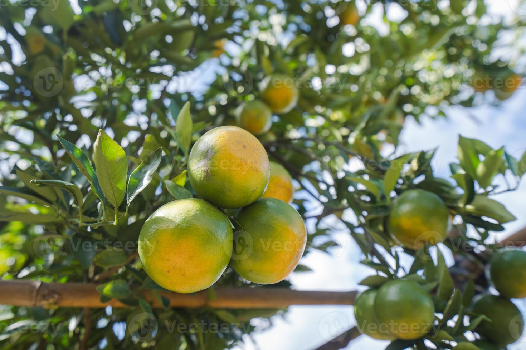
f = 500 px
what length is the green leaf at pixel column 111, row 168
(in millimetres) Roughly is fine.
approx. 57 millimetres
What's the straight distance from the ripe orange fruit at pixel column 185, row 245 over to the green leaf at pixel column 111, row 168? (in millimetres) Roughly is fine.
approx. 74 millimetres
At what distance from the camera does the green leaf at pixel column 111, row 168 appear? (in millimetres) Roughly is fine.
approx. 343 millimetres
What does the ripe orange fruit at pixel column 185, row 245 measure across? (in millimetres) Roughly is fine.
approx. 65 millimetres
